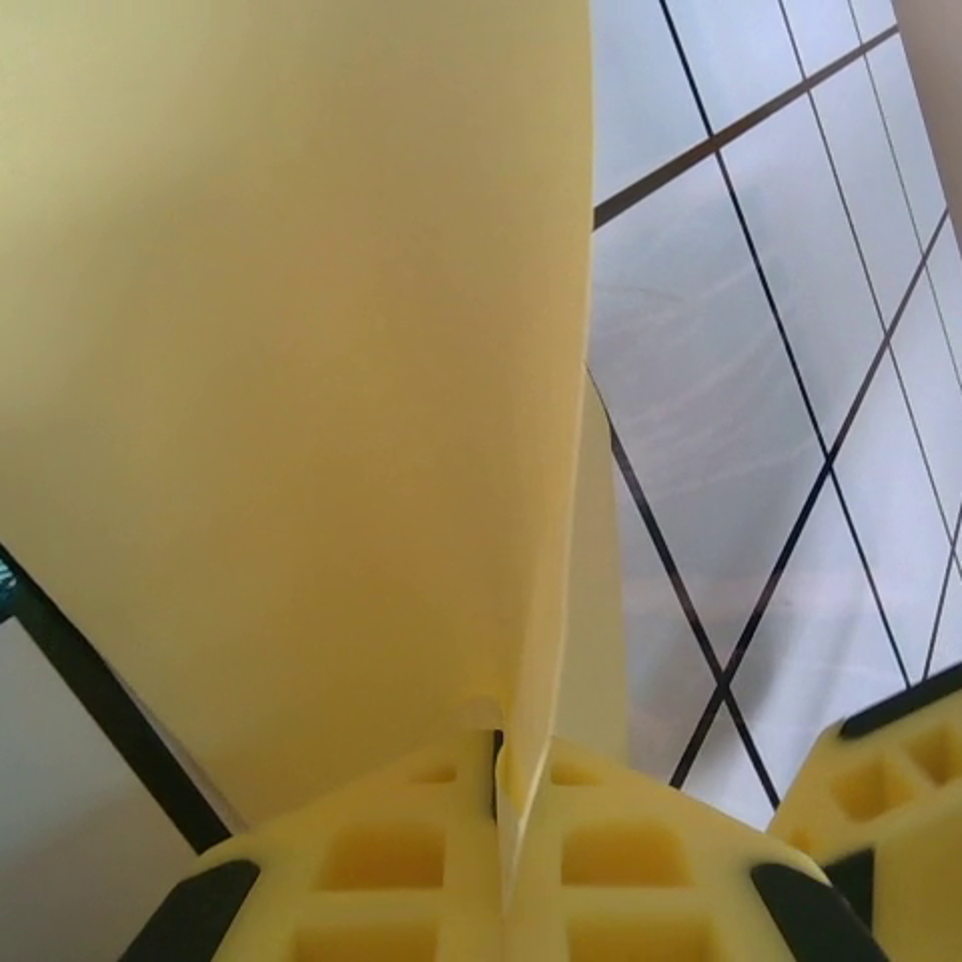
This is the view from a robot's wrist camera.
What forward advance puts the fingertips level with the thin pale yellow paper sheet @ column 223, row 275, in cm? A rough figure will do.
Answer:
3
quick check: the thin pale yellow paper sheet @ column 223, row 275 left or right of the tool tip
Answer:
left
